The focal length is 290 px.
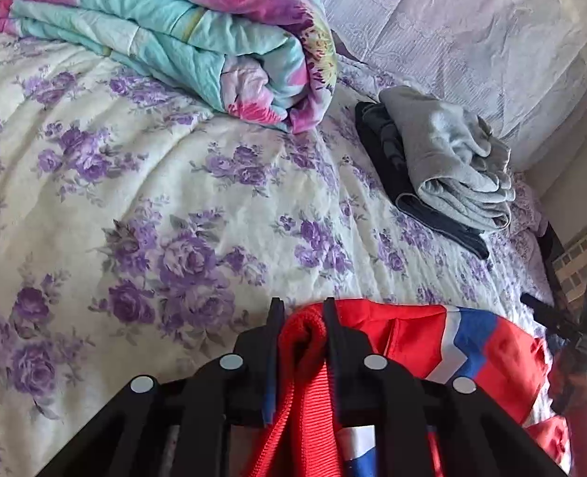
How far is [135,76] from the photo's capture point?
17.8 centimetres

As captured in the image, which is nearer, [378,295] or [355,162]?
[378,295]

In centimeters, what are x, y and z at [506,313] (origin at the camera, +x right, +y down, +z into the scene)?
(36.3, 13.0, 38.4)

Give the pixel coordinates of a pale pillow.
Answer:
(469, 7)

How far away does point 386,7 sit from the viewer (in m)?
0.453

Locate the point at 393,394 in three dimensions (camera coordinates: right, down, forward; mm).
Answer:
(26, 41, 64)

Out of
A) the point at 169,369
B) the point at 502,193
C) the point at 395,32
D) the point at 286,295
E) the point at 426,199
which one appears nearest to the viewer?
the point at 169,369

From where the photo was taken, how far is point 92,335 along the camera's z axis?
3.44 inches

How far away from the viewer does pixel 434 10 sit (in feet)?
1.426

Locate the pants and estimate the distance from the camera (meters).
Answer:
(304, 341), 0.107 meters

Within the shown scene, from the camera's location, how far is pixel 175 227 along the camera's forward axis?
136mm

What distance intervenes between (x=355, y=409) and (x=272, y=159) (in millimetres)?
178

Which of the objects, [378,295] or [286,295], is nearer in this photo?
[286,295]

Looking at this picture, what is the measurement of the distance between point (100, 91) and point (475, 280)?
470mm

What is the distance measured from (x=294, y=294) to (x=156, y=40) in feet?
0.721

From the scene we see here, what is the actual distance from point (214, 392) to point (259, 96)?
20.7 centimetres

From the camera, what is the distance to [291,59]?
0.648ft

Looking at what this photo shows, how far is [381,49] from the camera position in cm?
53.4

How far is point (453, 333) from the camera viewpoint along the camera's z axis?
234mm
